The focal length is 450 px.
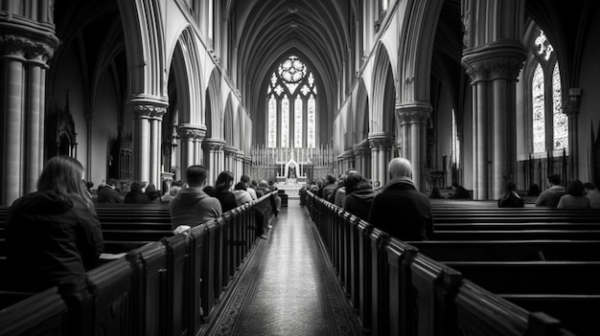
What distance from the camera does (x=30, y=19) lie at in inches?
277

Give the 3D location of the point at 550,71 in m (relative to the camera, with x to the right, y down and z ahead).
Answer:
(9.25, -3.57, 16.53)

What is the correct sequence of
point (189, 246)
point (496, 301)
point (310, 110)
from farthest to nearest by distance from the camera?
1. point (310, 110)
2. point (189, 246)
3. point (496, 301)

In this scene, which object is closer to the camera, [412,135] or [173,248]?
[173,248]

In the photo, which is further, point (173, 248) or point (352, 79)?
point (352, 79)

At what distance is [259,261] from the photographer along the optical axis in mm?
7105

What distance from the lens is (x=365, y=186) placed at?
5414 mm

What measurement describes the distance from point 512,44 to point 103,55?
16284 mm

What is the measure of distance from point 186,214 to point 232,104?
22403 mm

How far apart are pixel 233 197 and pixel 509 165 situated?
5.23 m

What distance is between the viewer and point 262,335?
11.8 ft

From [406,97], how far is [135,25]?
309 inches

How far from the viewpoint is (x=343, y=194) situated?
25.7ft

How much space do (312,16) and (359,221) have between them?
96.2ft

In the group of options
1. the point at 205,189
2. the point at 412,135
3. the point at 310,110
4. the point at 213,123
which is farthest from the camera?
the point at 310,110

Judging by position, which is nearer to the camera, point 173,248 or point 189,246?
point 173,248

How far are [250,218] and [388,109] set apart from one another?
1198 centimetres

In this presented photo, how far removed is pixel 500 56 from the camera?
8.24m

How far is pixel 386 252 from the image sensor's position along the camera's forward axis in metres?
2.76

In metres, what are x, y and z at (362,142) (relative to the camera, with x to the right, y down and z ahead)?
(3.19, -1.31, 22.77)

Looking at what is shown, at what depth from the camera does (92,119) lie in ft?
62.6

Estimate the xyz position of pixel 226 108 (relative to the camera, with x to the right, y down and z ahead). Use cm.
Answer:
(-418, -339, 2556)

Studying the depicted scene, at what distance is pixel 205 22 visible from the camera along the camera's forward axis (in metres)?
18.2
